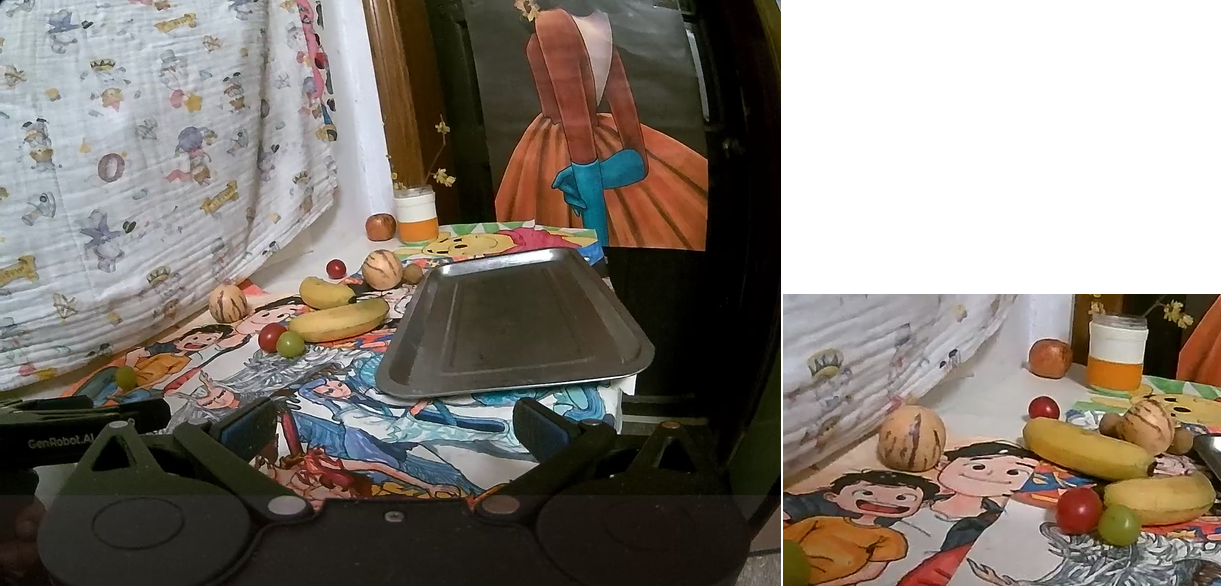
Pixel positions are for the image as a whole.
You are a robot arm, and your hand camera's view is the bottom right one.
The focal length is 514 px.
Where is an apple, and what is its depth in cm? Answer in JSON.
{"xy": [1050, 358], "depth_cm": 72.4}
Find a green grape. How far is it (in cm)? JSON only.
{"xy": [1117, 524], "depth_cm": 29.8}
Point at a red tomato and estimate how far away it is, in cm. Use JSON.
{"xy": [1078, 509], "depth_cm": 30.5}
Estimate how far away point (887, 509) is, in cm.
32.6
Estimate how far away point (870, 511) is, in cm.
32.0
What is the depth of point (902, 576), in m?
0.258
